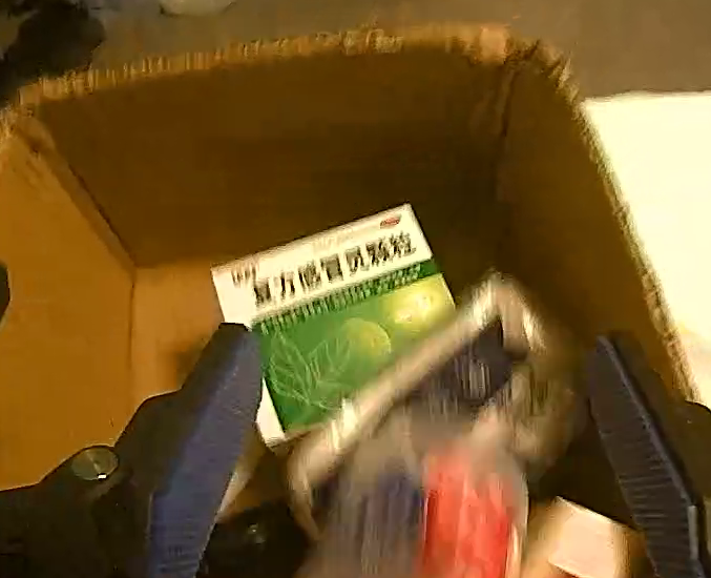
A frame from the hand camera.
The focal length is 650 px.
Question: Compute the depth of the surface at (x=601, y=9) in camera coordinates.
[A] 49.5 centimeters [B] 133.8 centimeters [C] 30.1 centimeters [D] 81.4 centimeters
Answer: B

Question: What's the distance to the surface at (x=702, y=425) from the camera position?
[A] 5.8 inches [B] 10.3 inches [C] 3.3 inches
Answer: C

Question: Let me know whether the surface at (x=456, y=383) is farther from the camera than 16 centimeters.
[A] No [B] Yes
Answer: B

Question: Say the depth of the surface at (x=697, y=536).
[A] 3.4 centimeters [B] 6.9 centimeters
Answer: B

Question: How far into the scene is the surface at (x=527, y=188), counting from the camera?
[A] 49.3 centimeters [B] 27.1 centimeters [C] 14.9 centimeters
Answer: B

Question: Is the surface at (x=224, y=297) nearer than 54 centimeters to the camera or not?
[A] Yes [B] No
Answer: A

